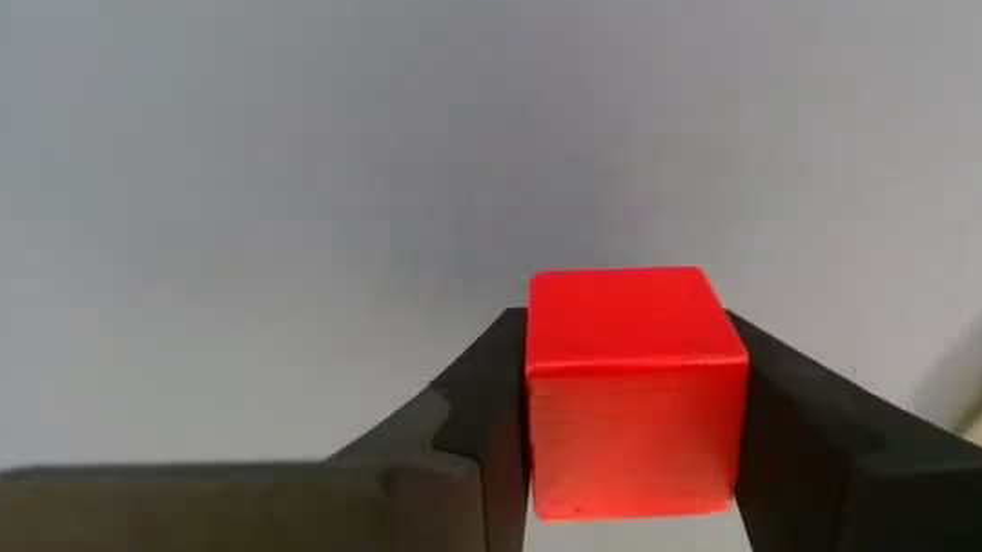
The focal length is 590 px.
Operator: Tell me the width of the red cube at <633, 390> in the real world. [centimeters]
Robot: For the red cube at <633, 390>, the width is 3.0 centimeters.
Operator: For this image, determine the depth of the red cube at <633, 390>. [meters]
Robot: Measured from the camera, the red cube at <633, 390> is 0.076 meters away.
